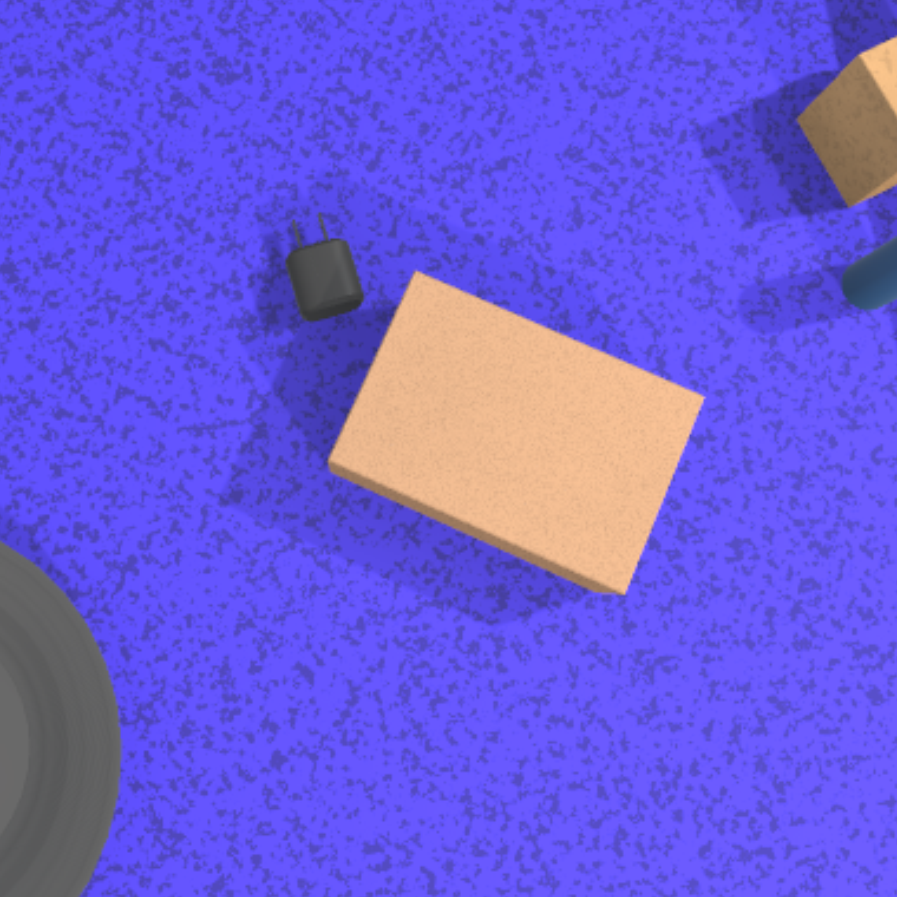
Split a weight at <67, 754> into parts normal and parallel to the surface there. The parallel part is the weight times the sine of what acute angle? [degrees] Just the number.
24
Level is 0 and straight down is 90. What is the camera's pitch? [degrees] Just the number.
82
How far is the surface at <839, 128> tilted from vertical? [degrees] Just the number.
0
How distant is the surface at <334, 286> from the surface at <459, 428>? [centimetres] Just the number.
9
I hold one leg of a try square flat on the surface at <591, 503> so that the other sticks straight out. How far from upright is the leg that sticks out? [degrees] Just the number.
0
